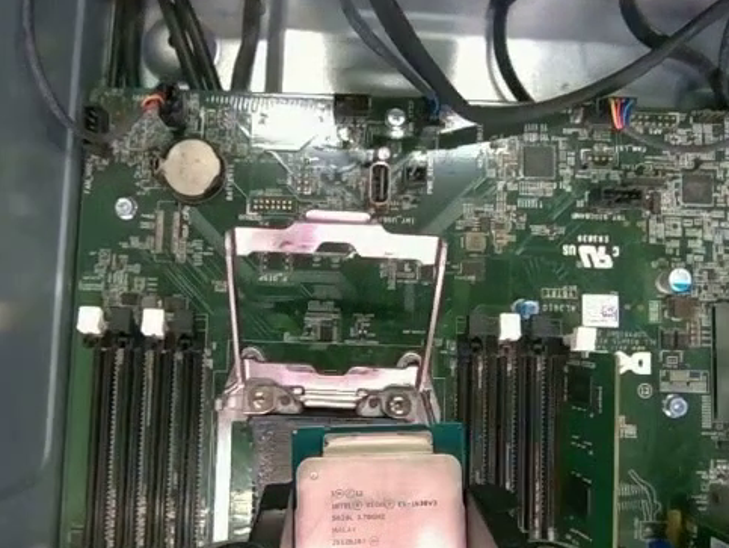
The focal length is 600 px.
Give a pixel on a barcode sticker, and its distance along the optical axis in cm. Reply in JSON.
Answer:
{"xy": [598, 310], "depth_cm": 21.3}

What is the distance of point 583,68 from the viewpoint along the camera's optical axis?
0.772 feet

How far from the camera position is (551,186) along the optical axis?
21.7 centimetres

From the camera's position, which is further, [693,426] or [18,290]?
[693,426]

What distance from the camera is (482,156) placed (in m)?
0.217

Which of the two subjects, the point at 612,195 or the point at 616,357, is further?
the point at 612,195

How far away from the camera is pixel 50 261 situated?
19.3 centimetres

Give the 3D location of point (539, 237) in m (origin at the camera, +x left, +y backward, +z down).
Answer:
(-0.062, -0.215, -0.013)

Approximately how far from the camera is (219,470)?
0.200 m

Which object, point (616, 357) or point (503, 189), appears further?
point (503, 189)

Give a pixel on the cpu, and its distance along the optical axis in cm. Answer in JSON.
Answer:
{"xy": [385, 536], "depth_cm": 15.1}

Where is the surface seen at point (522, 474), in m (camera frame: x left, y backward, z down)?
(-0.054, -0.204, 0.068)

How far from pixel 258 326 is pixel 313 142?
68 millimetres

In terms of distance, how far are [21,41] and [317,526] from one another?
6.31 inches

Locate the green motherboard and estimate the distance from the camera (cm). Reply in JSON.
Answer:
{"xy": [547, 213], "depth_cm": 21.6}

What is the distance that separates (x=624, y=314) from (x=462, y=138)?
0.085m

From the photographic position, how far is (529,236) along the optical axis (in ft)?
0.704

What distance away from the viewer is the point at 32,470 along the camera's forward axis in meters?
0.184

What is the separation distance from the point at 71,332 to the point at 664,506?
21.4 cm

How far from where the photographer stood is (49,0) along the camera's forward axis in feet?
0.607
